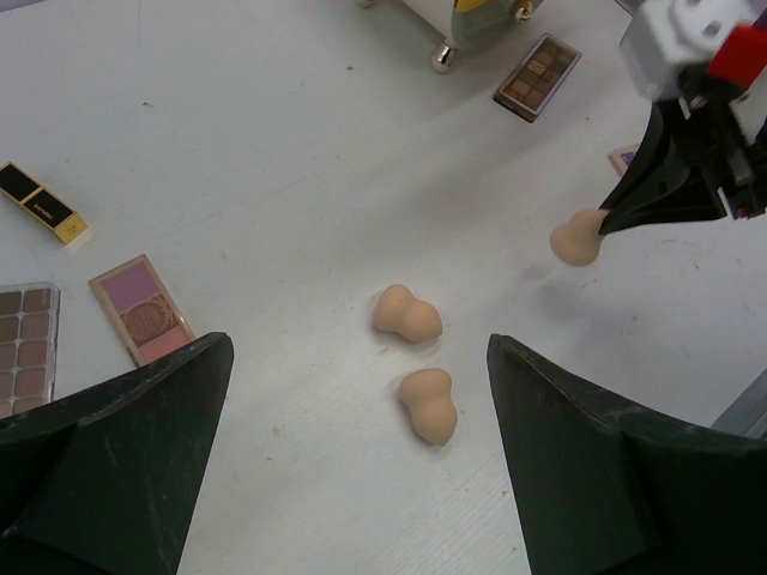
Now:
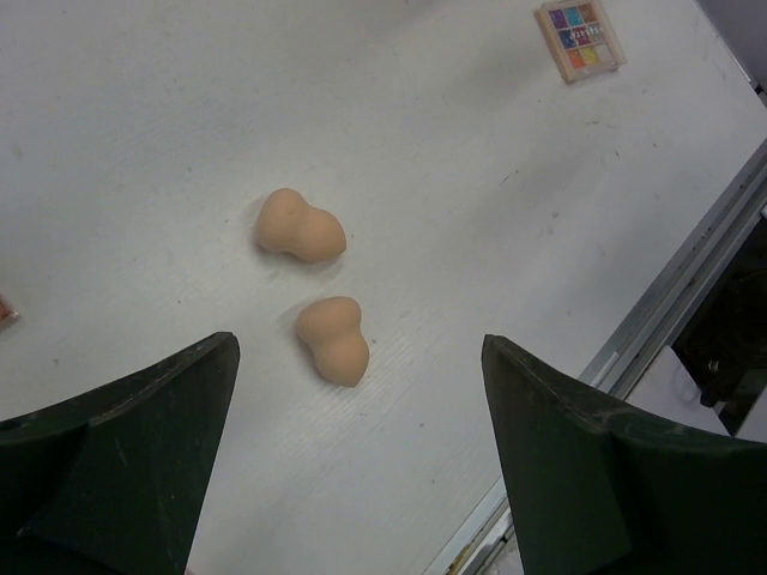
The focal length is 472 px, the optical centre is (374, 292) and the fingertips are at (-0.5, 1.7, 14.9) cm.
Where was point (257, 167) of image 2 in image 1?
[377, 270]
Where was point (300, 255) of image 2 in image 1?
[405, 335]
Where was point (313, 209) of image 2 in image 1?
[417, 300]
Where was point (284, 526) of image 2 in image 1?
[376, 563]
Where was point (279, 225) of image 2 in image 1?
[390, 310]
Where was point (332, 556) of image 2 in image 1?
out of view
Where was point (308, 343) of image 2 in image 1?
[407, 404]
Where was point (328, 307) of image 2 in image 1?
[424, 375]
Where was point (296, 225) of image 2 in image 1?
[403, 311]
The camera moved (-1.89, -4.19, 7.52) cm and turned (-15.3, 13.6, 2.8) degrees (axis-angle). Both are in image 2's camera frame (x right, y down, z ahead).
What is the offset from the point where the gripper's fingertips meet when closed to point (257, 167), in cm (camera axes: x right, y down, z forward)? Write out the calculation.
Same point in image 1: (377, 270)
Lens distortion: small
Corrected for the turn = (377, 270) rotated by (15.3, -13.6, -2.8) degrees = (255, 139)
Shift in y = 139 − 167 = -28 px
Pixels from centre = 139 − 292 = -153 px
Depth = (focal length × move down − pixels from centre × move ahead) ÷ shift = (472 × (-4.19) − (-153) × 7.52) ÷ (-28) = (-1977.68 − (-1150.56)) ÷ (-28) = -827.12 ÷ (-28) = 29.5 cm
Right of the camera = (x − centre x) × depth ÷ focal length = (257 − 374) × 29.5 ÷ 472 = -7.3 cm
Down from the camera = (y − centre y) × depth ÷ focal length = (167 − 292) × 29.5 ÷ 472 = -7.8 cm
Offset = (right, down, depth) − fingertips = (-7.3, -7.8, 29.5) − (-0.5, 1.7, 14.9) = (-6.8, -9.5, 14.6) cm
Between the fingers? no
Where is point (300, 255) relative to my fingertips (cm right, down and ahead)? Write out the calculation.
Same point in image 1: (405, 335)
Lens distortion: small
Corrected for the turn = (405, 335) rotated by (15.3, -13.6, -2.8) degrees = (290, 208)
Shift in y = 208 − 255 = -47 px
Pixels from centre = 208 − 292 = -84 px
Depth = (focal length × move down − pixels from centre × move ahead) ÷ shift = (472 × (-4.19) − (-84) × 7.52) ÷ (-47) = (-1977.68 − (-631.68)) ÷ (-47) = -1346 ÷ (-47) = 28.6 cm
Right of the camera = (x − centre x) × depth ÷ focal length = (300 − 374) × 28.6 ÷ 472 = -4.5 cm
Down from the camera = (y − centre y) × depth ÷ focal length = (255 − 292) × 28.6 ÷ 472 = -2.2 cm
Offset = (right, down, depth) − fingertips = (-4.5, -2.2, 28.6) − (-0.5, 1.7, 14.9) = (-4.0, -3.9, 13.7) cm
Between the fingers? no
